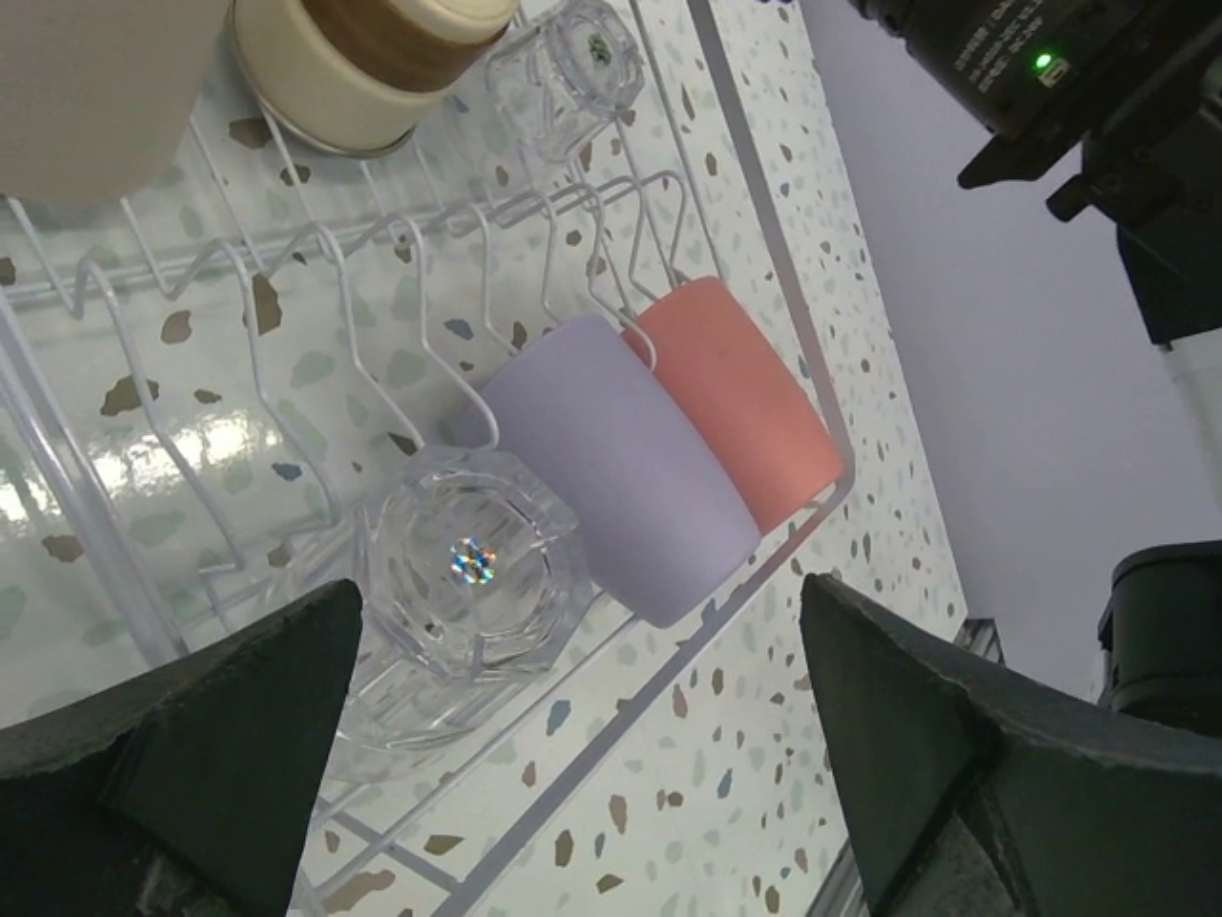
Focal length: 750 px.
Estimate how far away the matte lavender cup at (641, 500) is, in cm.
26.2
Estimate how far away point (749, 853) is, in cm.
45.5
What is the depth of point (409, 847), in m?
0.293
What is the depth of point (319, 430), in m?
0.291
